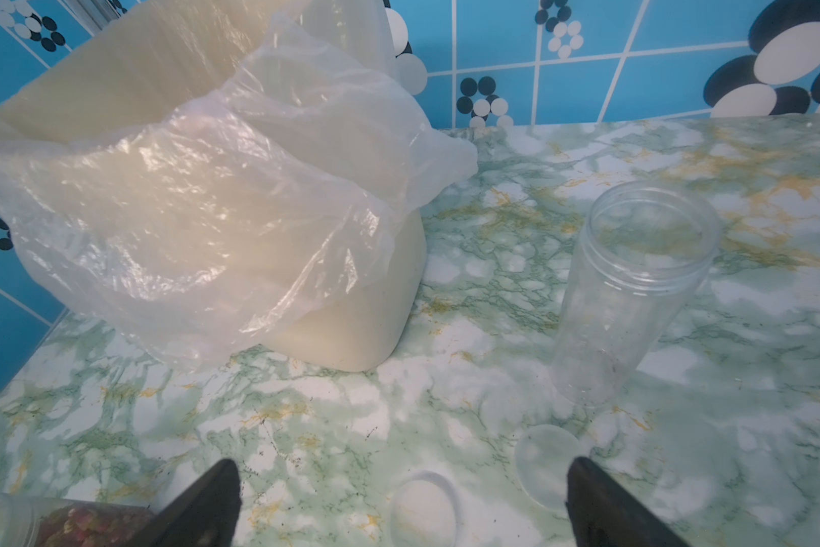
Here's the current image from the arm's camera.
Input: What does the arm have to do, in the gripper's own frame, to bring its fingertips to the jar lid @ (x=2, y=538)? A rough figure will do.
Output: left: 25 cm, down: 14 cm and forward: 6 cm
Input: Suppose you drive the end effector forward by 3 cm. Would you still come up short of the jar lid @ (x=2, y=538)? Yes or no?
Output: yes
